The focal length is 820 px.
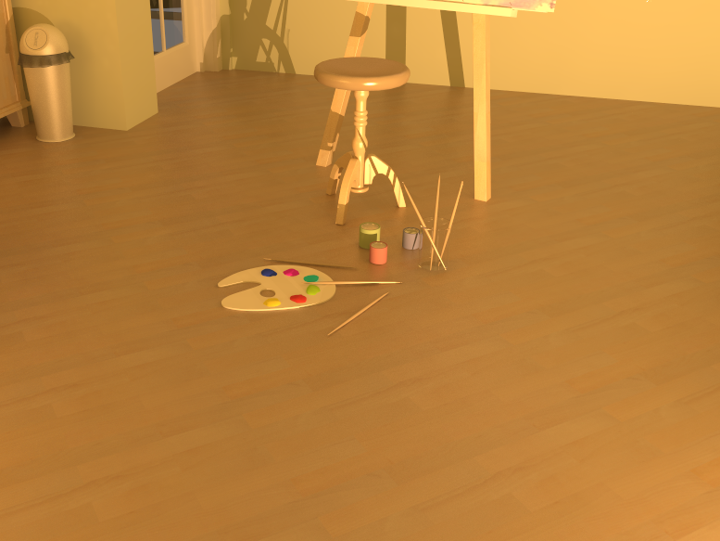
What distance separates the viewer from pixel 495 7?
3029 mm

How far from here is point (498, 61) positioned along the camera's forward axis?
4.81 m

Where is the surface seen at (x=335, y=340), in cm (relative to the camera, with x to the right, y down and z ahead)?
(-7, 20, 232)

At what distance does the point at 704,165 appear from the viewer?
148 inches

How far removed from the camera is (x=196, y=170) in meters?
3.52

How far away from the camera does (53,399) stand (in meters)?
2.03

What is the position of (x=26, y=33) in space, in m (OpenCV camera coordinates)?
(-1.51, -1.07, 3.62)

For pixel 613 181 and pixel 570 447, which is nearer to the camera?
pixel 570 447

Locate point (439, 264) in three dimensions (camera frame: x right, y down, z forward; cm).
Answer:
(26, -2, 270)

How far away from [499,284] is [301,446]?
3.34 feet

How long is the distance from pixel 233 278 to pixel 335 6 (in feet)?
9.16

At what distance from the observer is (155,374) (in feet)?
7.03

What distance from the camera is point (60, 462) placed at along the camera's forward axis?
1822 mm

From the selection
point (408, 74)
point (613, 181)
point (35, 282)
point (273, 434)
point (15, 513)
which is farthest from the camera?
point (613, 181)

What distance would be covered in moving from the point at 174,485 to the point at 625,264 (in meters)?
1.73

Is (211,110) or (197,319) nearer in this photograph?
(197,319)

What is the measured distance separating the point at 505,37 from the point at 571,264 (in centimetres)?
235

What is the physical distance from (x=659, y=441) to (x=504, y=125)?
99.3 inches

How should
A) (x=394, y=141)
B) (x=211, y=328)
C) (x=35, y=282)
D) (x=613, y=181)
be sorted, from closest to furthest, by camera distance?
(x=211, y=328), (x=35, y=282), (x=613, y=181), (x=394, y=141)

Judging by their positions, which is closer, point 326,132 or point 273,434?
point 273,434

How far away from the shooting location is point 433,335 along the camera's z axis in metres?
2.36

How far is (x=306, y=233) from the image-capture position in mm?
2968

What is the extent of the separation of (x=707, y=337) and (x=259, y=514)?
4.66 feet
